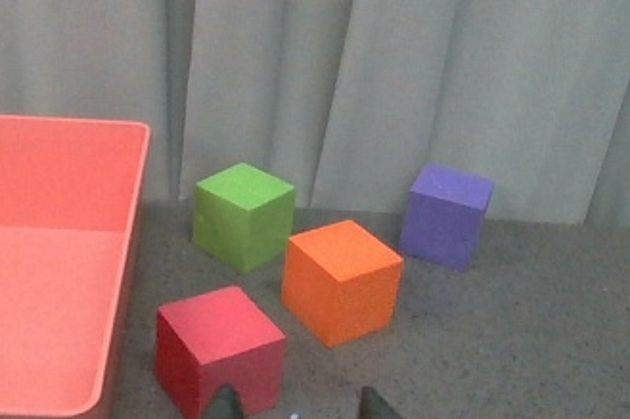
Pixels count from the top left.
Question: If the camera photo were rotated 360 degrees, which side of the purple cube seen at (x=445, y=211) would the orange cube seen at (x=343, y=274) appear on: left or right?
Answer: Left.

Question: Would tapping the purple cube seen at (x=445, y=211) from the left move it closer to the middle of the image?
Answer: No.

